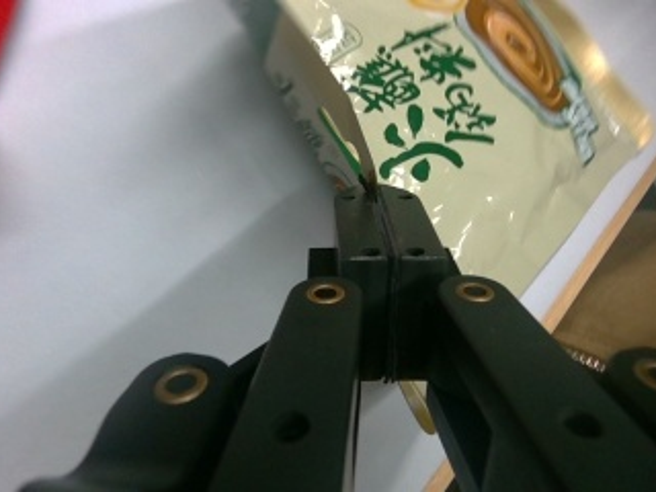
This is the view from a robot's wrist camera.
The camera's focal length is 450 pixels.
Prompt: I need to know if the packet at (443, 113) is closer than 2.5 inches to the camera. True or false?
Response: false

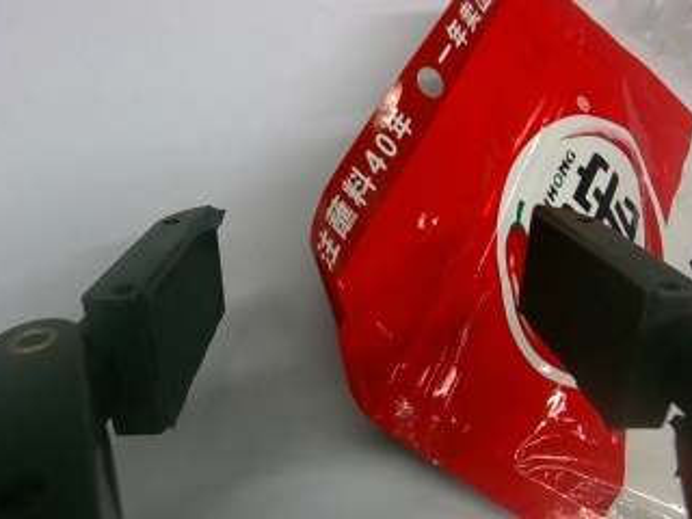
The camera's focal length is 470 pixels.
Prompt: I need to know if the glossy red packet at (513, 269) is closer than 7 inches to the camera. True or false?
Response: true

